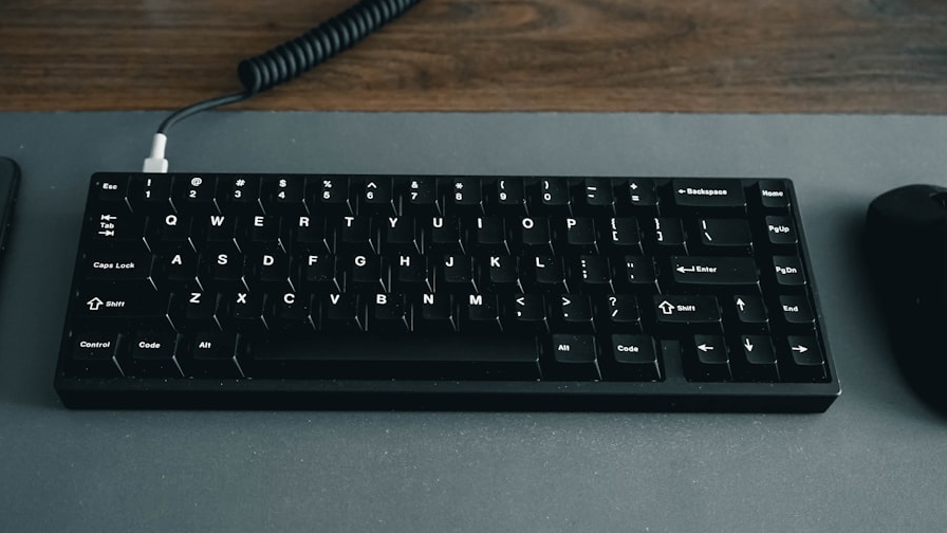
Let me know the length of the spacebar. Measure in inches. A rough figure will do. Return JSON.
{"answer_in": 5}

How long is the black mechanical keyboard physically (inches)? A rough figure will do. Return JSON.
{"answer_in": 12}

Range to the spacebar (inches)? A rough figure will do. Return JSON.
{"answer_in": 22}

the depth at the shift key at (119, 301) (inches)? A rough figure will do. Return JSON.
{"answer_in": 22}

